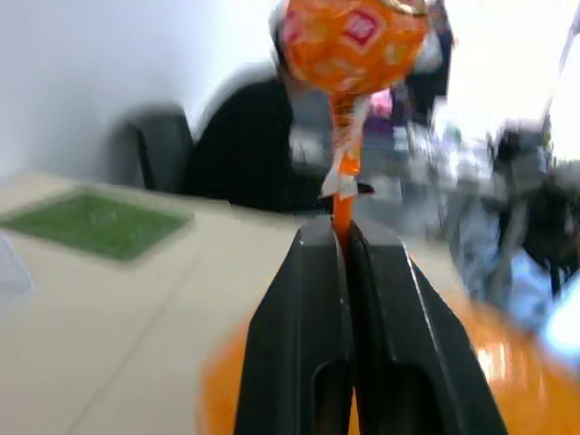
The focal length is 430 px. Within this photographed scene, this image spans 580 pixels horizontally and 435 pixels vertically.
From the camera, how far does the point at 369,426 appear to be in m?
0.067

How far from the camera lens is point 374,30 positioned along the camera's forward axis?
0.096 m

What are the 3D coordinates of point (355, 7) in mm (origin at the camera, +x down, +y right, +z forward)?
(-48, 15, 96)

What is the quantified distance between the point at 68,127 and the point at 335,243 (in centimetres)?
91.4

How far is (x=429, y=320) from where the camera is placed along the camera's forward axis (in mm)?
64

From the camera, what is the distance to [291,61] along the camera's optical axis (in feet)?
0.353

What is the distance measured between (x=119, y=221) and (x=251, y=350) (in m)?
0.704

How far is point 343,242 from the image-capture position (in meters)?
0.090

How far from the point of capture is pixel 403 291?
6.8cm

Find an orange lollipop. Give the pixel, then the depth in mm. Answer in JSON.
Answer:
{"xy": [356, 21], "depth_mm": 96}

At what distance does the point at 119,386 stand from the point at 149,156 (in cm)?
78.8

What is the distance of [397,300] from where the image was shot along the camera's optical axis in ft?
0.216

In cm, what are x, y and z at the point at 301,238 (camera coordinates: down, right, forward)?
(0.4, 0.2, 8.0)

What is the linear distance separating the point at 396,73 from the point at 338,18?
19mm

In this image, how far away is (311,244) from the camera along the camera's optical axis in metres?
0.078
